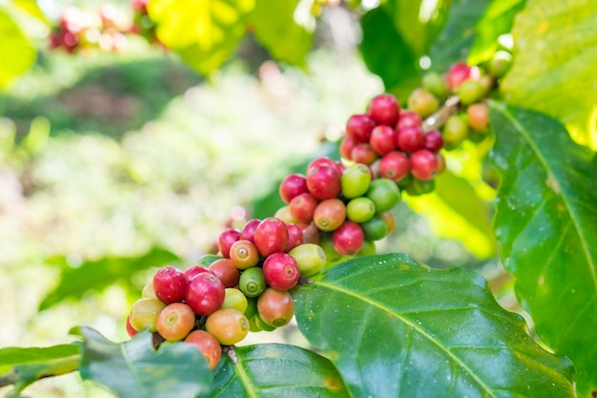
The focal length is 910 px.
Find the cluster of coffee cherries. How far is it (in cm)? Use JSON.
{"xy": [228, 289], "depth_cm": 28.9}
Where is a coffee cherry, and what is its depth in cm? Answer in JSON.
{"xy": [205, 293], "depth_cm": 27.4}
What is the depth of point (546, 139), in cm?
36.2
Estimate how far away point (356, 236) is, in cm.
33.2
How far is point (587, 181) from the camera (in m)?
0.350
